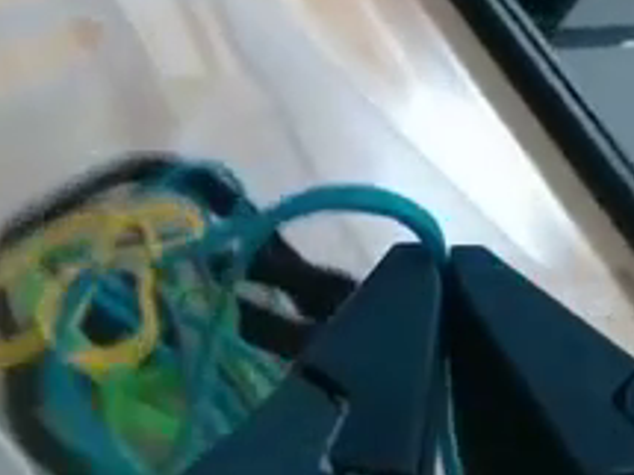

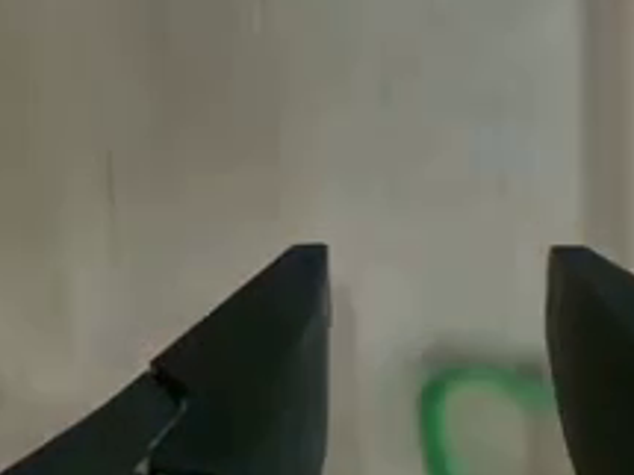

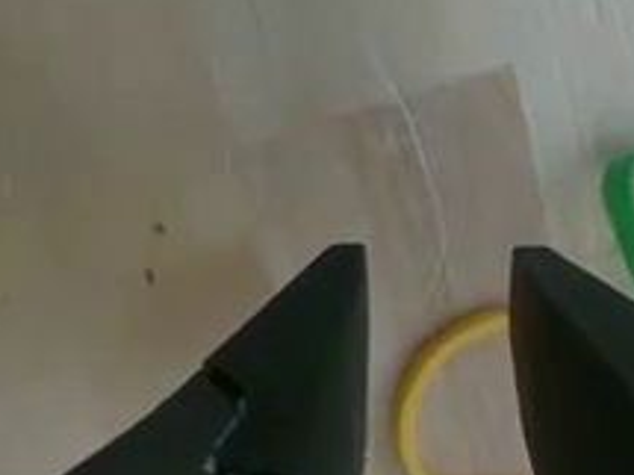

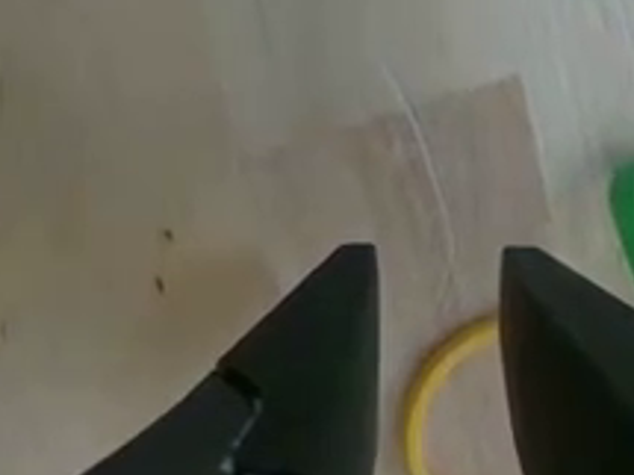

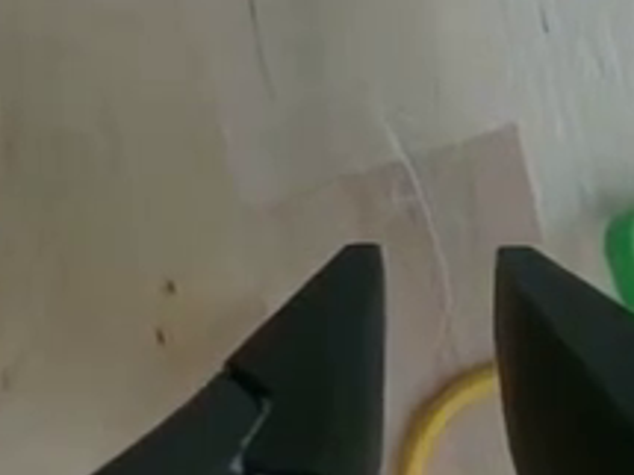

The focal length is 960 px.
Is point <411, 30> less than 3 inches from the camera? No.
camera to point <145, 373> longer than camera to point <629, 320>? Yes.
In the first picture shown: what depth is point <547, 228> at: 16.2 inches.
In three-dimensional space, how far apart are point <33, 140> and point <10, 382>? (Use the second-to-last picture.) 1.2 inches.
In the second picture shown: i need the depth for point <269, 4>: 5.6 inches.
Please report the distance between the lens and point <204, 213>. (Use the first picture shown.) 12.6 inches.
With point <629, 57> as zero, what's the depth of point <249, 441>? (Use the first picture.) -87.4 inches.
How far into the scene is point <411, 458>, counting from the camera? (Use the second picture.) 6.8 inches.
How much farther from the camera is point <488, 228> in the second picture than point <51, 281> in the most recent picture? 1.6 inches.
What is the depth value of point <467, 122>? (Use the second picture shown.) 6.2 inches.
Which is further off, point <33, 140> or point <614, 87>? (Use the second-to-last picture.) Point <614, 87>.
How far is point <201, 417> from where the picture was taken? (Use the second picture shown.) 2.6 inches.
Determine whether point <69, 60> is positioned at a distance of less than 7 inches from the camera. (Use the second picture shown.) Yes.
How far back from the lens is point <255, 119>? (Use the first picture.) 15.0 inches.
